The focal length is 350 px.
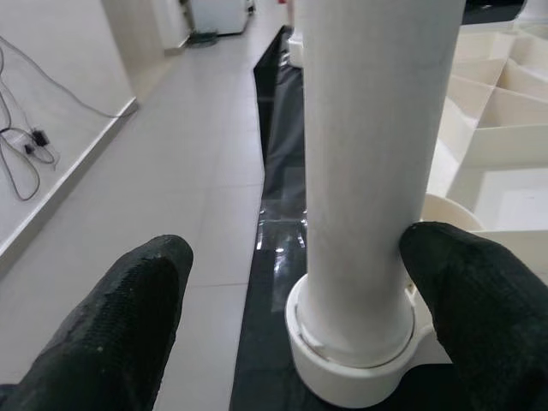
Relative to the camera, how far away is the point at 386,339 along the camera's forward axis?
0.13 m

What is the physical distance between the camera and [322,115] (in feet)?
0.30

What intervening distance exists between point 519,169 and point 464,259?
270 mm

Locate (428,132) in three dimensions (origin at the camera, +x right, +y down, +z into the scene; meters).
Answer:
(0.039, -0.019, 0.090)

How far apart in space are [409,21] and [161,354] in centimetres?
8.8

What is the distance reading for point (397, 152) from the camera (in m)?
0.09

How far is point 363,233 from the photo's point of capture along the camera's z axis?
10.2 cm

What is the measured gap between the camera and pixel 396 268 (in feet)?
0.37

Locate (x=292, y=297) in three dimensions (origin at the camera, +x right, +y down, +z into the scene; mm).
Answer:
(7, 43, 164)

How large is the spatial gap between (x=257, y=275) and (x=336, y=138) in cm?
15.6

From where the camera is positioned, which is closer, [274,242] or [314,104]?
[314,104]

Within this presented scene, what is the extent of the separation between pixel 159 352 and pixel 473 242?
7.2 cm

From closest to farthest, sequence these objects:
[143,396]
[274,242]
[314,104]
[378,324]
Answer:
[143,396] < [314,104] < [378,324] < [274,242]

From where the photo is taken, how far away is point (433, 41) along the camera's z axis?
3.00 inches

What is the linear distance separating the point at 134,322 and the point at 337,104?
0.218 ft

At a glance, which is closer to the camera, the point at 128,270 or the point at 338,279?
the point at 128,270

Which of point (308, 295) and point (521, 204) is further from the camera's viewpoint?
point (521, 204)

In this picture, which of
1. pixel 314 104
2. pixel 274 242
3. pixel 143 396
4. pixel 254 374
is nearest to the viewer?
pixel 143 396

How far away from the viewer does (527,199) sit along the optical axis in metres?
0.26

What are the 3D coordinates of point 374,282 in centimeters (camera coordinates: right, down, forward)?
(3.1, 2.4, 11.2)

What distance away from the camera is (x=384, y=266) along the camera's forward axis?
0.11 metres

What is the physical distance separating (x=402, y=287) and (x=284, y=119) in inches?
12.89

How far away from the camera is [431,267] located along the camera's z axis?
0.08 m
